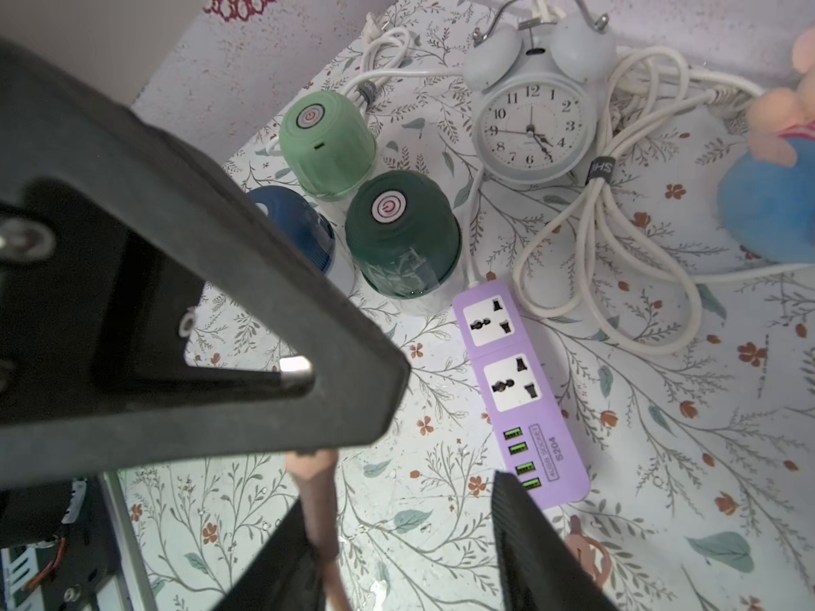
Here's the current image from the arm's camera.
**Question:** If the image is covered over from the top downward, is the purple power strip hidden before the white alarm clock? Return JSON.
**Answer:** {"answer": "no"}

**Question:** Which way, left or right, would I slide the gripper in a photo edit to move it away from the white alarm clock? Return JSON.
**Answer:** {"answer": "left"}

